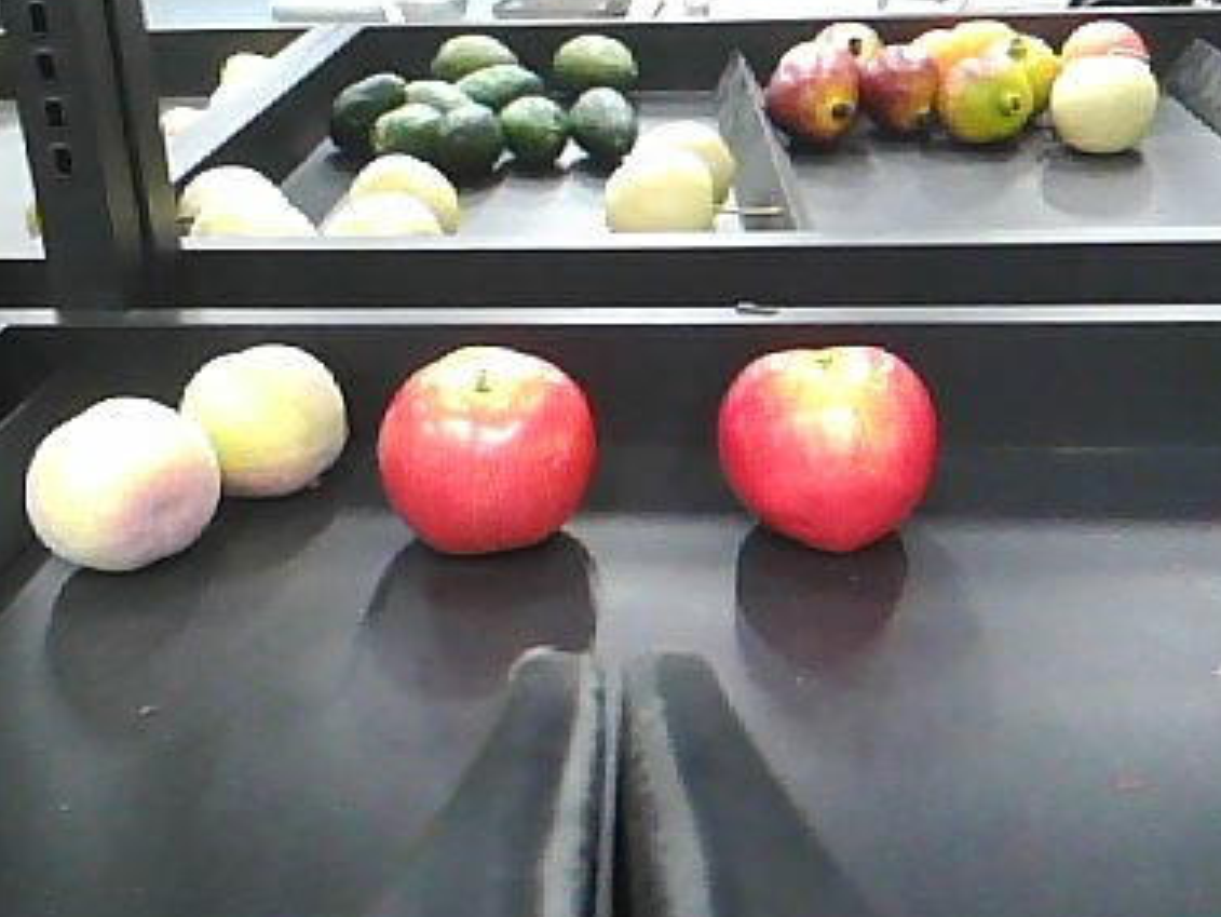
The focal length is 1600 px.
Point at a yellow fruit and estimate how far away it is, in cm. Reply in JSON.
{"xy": [267, 403], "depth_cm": 77.3}
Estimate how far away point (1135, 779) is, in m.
0.564
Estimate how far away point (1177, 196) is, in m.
1.208
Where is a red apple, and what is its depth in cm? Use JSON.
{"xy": [827, 429], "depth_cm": 69.2}
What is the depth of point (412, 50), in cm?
158.4
